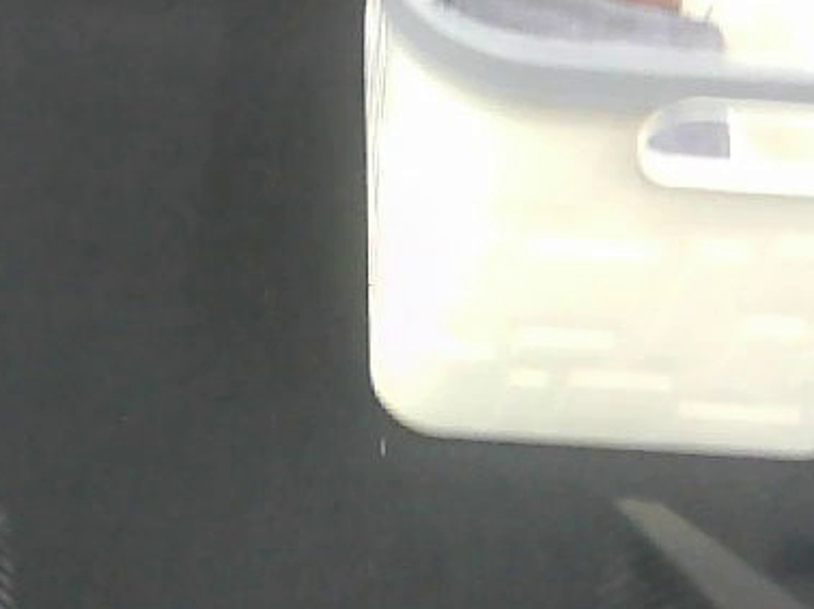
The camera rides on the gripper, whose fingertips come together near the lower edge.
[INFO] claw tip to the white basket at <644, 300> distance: 0.30 metres
